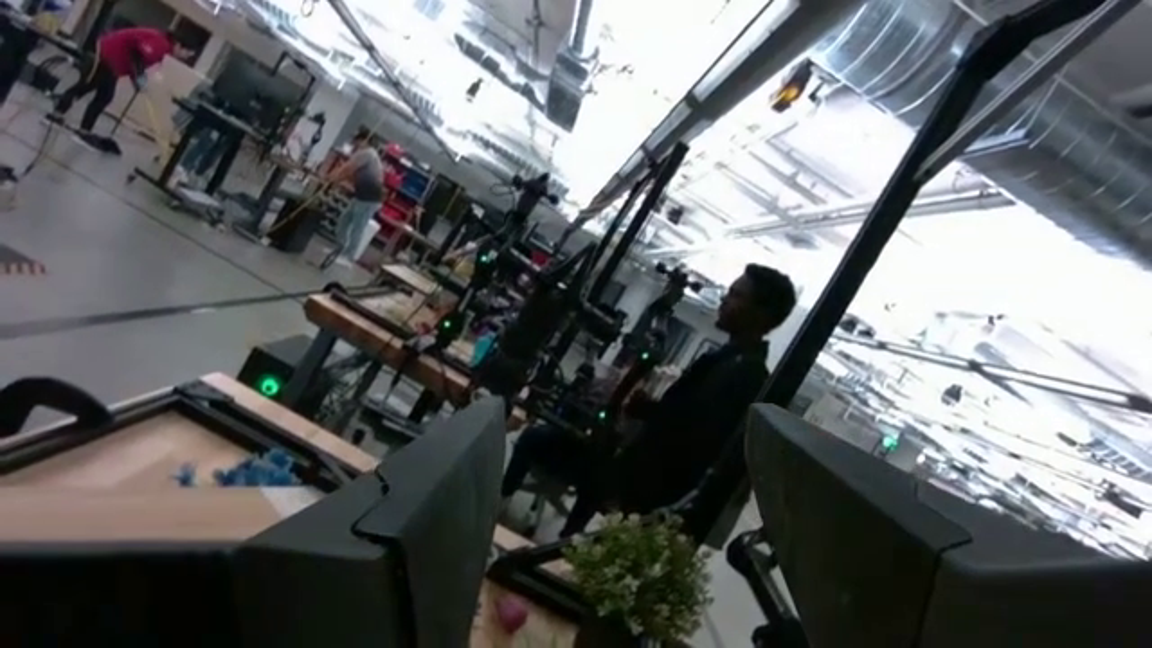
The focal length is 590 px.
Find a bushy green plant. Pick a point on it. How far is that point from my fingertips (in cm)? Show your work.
Where the fingertips would meet: pixel (633, 431), depth ≈ 11.0 cm
Bushy green plant: pixel (638, 564), depth ≈ 74.1 cm
Ahead = object depth - fingertip depth = 74.1 - 11.0 = 63.1 cm
Right of the fingertips ≈ 6.5 cm
Down from the fingertips ≈ 28.0 cm
Distance = √(ahead² + right² + down²) = √(63.1² + 6.5² + 28.0²) = 69.3 cm
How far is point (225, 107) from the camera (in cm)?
485.6
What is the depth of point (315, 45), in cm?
493.7
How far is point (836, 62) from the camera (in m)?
2.530
